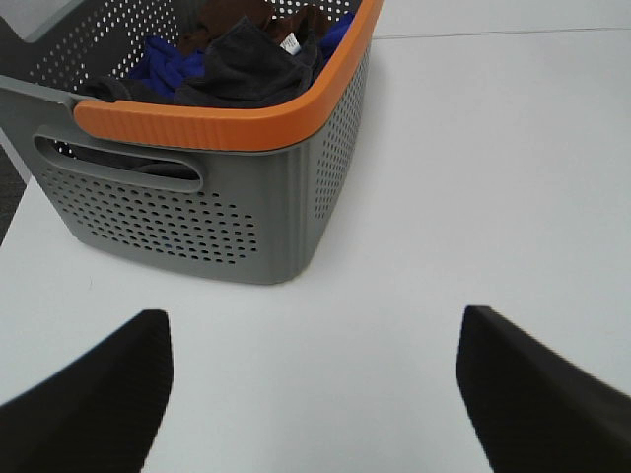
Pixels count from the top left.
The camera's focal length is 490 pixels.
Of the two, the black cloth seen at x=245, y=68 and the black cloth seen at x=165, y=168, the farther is the black cloth seen at x=245, y=68.
